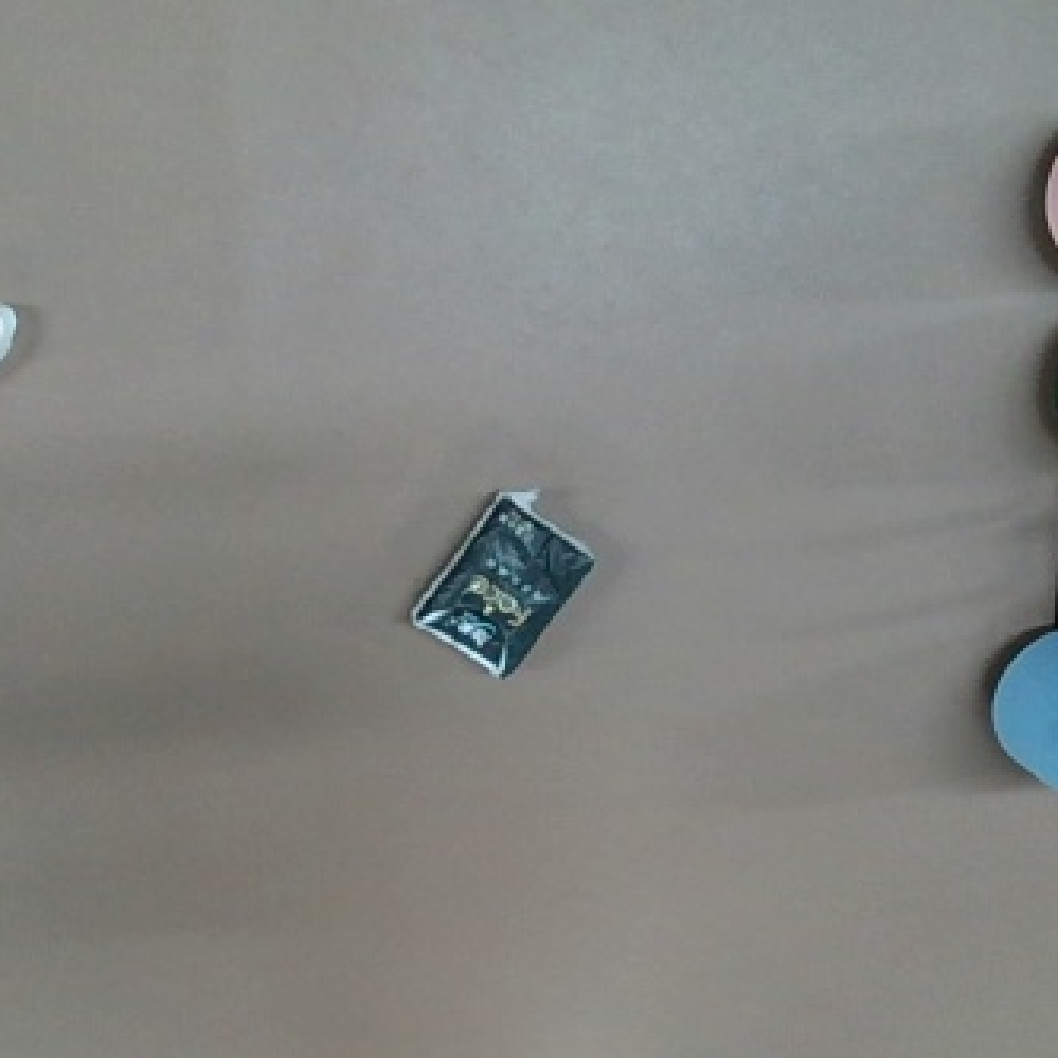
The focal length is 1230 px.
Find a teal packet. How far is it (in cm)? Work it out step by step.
Position in the image: (509, 576)
Edges: (458, 646), (550, 524)
Size in the image = √((550 - 458)² + (646 - 524)²) = 153 px
True size ≈ 7.2 cm
Distance = focal length · true size / size in the image = 1230 · 7.2 / 153 = 57.9 cm
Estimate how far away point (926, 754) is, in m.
0.629
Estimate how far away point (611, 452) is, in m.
0.583
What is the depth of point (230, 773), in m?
0.629
